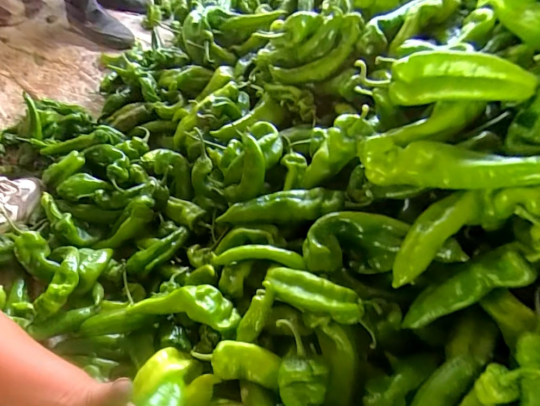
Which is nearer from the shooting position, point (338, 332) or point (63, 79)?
point (338, 332)

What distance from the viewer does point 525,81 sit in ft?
1.429

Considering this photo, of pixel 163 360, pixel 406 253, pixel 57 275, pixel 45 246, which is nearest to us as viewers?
pixel 406 253

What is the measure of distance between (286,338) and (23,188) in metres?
0.633

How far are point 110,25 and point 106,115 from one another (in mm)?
477

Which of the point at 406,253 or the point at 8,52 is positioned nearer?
the point at 406,253

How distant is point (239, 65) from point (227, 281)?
49.8 centimetres

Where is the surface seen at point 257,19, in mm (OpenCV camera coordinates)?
(-32, -388, 815)

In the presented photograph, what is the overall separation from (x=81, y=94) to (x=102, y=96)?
81mm

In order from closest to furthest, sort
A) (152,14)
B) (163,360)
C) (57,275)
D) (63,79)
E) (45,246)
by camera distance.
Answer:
(163,360)
(57,275)
(45,246)
(63,79)
(152,14)

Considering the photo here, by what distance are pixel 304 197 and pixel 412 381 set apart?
255 millimetres

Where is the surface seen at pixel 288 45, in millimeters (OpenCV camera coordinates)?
(27, -260, 640)

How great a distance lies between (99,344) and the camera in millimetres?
546

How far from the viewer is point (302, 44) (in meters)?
0.642

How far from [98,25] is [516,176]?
1214 millimetres

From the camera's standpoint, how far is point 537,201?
0.389 metres

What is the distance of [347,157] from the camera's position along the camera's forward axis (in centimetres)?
49.0

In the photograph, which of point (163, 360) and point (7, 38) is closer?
point (163, 360)

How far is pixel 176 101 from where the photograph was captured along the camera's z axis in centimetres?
84.8

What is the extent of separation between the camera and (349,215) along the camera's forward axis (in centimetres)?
46.7

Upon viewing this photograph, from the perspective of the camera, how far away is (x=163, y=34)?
3.816 ft

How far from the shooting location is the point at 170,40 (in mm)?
1154

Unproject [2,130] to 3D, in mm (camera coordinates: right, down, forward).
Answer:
(-703, -192, 884)
